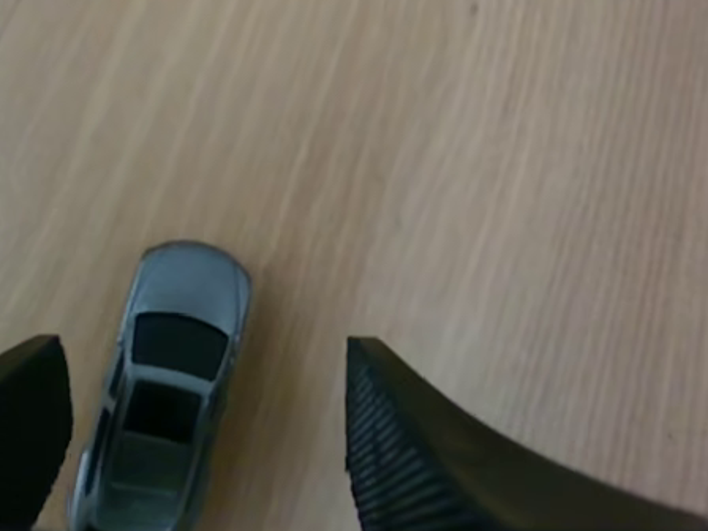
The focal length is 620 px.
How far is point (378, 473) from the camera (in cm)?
9.8
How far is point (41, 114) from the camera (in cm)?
15.2
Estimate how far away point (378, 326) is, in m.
0.152
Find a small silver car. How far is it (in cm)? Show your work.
Location: (163, 416)
Endpoints: (106, 389), (221, 417)
Size in pixels = √((221 − 106)² + (417 − 389)²) = 118 px
True size ≈ 2.4 cm
Depth = focal length × true size ÷ size in pixels = 620 × 2.4 ÷ 118 = 12.6 cm
